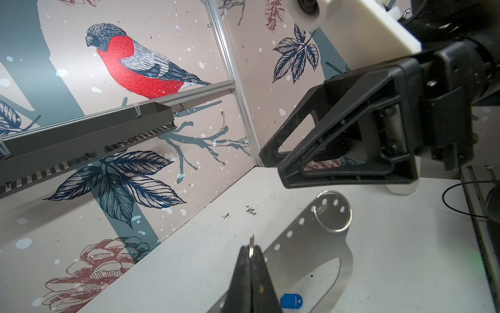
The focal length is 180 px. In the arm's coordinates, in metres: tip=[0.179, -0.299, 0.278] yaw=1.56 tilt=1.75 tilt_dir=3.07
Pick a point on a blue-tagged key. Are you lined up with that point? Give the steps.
Blue-tagged key: at (292, 301)
Going straight down, the gripper lands: below the picture
Gap right in the picture ≈ 0.004 m
Gap up in the picture ≈ 0.159 m
Picture right, in the arm's axes = (cos(yaw), sin(yaw)) = (cos(1.56), sin(1.56)) = (0.011, 1.000)
Picture up, in the arm's axes = (-sin(yaw), cos(yaw)) = (-1.000, 0.011)
Move = gap right × picture right + gap up × picture up = 0.004 × (0.011, 1.000) + 0.159 × (-1.000, 0.011) = (-0.159, 0.006) m
Goal = tip + move = (0.179, -0.299) + (-0.159, 0.006) = (0.020, -0.293) m
Distance to move = √((-0.159)² + 0.006²) = 0.159 m
Lined up (within 0.02 m)? 0.159 ≥ 0.02, so no
